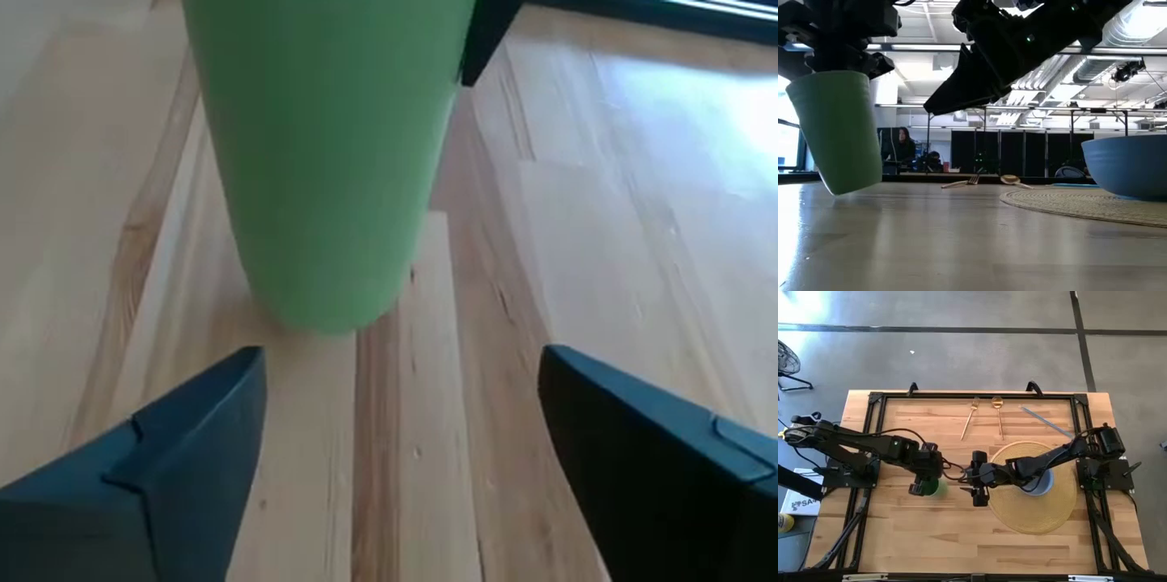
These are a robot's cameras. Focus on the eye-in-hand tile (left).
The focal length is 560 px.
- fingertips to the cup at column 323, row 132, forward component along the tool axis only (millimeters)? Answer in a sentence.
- The along-axis distance from the fingertips to the cup at column 323, row 132 works out to 59 millimeters.
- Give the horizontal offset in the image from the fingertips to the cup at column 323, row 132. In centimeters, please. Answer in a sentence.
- The arm's lateral step to align the jaws with the cup at column 323, row 132 is 2.0 centimeters to the left.
